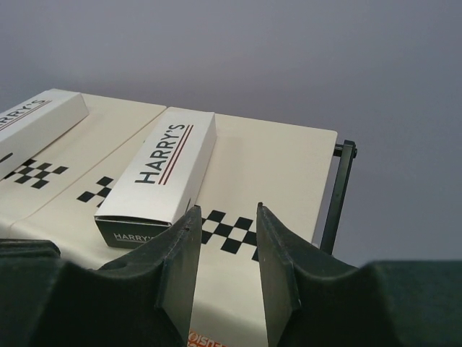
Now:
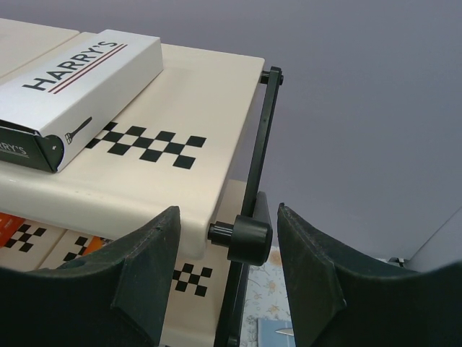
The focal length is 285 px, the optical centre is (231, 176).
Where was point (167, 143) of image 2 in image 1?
[245, 232]
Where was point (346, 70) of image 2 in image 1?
[426, 135]
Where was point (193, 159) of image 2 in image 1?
hidden
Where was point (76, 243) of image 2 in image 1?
hidden
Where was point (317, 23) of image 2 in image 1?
[392, 91]
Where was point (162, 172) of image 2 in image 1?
[242, 266]
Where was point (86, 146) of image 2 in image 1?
hidden
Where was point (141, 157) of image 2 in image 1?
[222, 248]
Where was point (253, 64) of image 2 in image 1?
[326, 138]
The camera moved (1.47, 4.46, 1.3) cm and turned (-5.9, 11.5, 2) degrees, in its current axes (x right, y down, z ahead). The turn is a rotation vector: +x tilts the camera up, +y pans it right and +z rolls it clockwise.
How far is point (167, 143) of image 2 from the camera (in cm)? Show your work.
In image 1: (245, 232)
Lens distortion: small
With the camera's turn undone = (245, 232) rotated by (5.9, -11.5, -2) degrees = (189, 203)
Disparity in y = 203 - 143 = 60 px
Pixels from centre = 203 - 176 = 27 px
Depth = (focal length * move down - pixels from centre * move ahead) / disparity = (285 * 4.46 - 27 * 1.3) / 60 = (1271.1 - 35.1) / 60 = 1236 / 60 = 20.6 cm
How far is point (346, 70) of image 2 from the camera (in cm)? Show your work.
In image 1: (426, 135)
Lens distortion: small
With the camera's turn undone = (426, 135) rotated by (5.9, -11.5, -2) degrees = (352, 105)
Disparity in y = 105 - 70 = 35 px
Pixels from centre = 105 - 176 = -71 px
Depth = (focal length * move down - pixels from centre * move ahead) / disparity = (285 * 4.46 - (-71) * 1.3) / 35 = (1271.1 - (-92.3)) / 35 = 1363.4 / 35 = 39.0 cm
